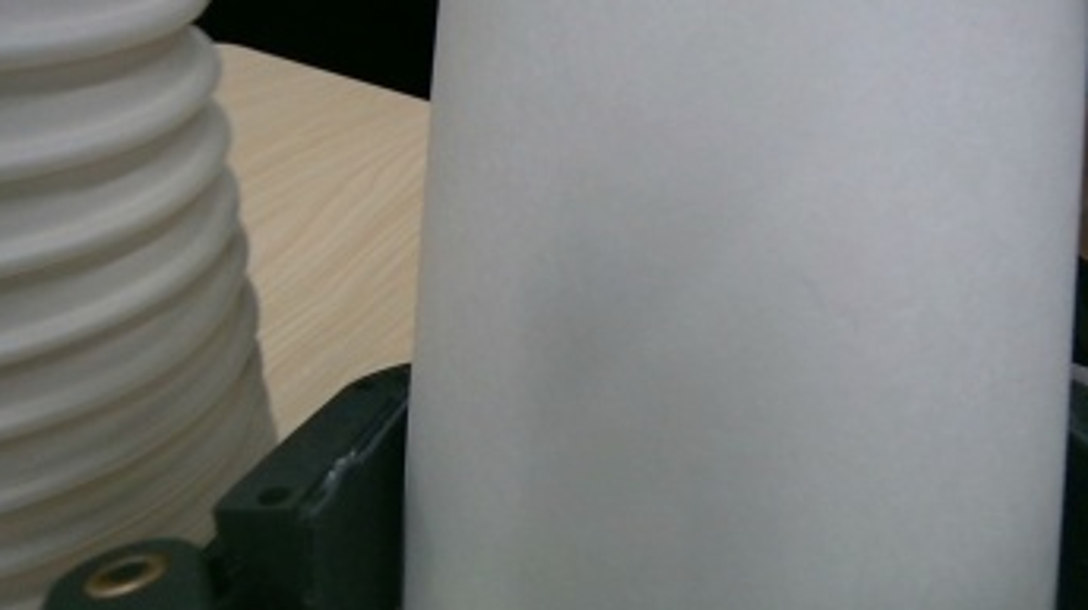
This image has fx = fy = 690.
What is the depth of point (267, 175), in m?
0.397
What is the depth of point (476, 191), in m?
0.063
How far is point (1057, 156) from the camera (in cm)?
6.1
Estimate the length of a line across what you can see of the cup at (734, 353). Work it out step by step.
Real span ≈ 6.4 cm
Opposite edges: (419, 338), (1067, 369)
Apparent span = √((1067 - 419)² + (369 - 338)²) = 649 px
